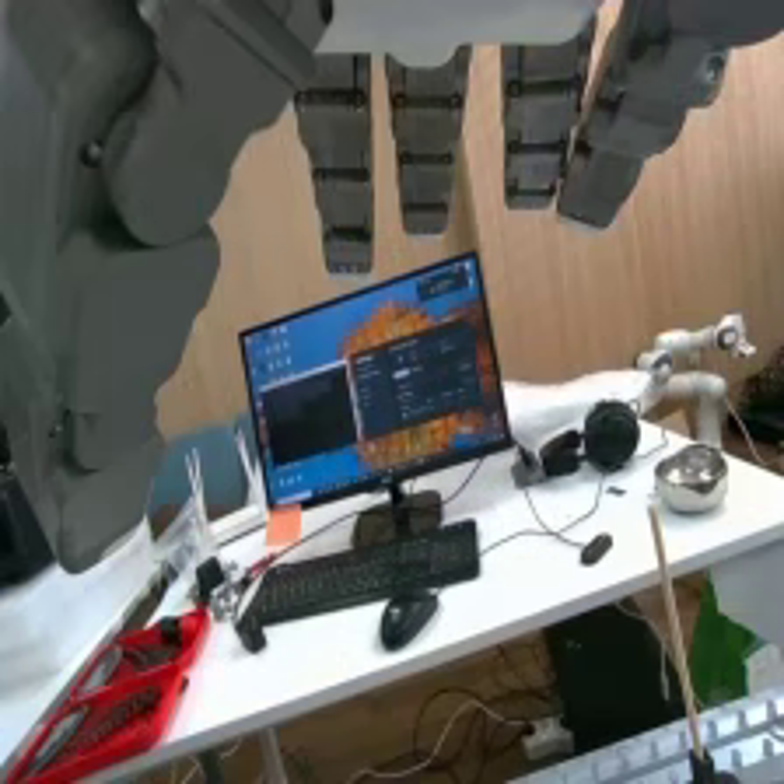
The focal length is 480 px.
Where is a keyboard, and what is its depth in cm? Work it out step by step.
Position in the image: (442, 558)
Edges: (251, 602), (479, 547)
Span in pixels = sqrt((479 - 251)^2 + (602 - 547)^2) = 235 px
Physical span ≈ 44.1 cm
Depth = focal length * physical span / span in pixels = 480 * 44.1 / 235 = 90.1 cm
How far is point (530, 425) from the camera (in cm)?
108.2
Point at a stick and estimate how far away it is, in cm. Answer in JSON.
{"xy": [673, 621], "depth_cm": 30.6}
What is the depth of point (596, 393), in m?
1.11
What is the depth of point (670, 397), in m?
2.46
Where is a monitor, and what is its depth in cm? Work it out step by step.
Position in the image: (397, 379)
Edges: (255, 412), (496, 354)
Span in pixels = sqrt((496 - 255)^2 + (412 - 354)^2) = 248 px
Physical span ≈ 53.7 cm
Depth = focal length * physical span / span in pixels = 480 * 53.7 / 248 = 103.9 cm
